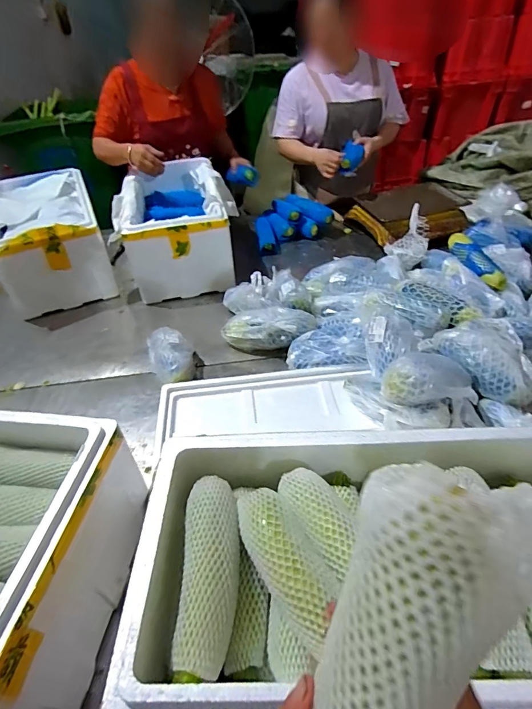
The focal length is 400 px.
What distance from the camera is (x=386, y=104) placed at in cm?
144.6

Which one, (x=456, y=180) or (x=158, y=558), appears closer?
(x=158, y=558)

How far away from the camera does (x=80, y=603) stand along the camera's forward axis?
48.9 centimetres

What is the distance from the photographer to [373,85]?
4.573 feet

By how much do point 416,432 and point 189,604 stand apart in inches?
13.43

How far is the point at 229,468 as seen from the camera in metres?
0.545

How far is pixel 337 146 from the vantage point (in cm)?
141.0

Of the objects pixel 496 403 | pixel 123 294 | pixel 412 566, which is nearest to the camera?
pixel 412 566

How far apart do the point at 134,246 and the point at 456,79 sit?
2.253 meters

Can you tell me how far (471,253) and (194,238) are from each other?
0.745 metres

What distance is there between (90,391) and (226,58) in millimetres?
1200

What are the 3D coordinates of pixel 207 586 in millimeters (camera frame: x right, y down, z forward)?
(-63, 248, 426)

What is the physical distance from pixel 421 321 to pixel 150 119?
114.9 cm

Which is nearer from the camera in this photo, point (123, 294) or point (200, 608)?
point (200, 608)

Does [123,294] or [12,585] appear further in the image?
[123,294]

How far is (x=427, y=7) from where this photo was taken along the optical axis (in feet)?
6.780

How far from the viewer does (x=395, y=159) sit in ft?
7.992

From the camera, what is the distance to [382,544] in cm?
18.3

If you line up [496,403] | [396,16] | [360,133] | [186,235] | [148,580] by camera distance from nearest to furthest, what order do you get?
1. [148,580]
2. [496,403]
3. [186,235]
4. [360,133]
5. [396,16]

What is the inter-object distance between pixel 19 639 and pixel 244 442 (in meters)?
0.305

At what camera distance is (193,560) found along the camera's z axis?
446 mm

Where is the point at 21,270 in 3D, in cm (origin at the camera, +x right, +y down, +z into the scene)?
(-65.4, -22.6, 106.7)

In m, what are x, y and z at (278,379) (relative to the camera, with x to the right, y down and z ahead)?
(0.029, 0.056, 0.900)
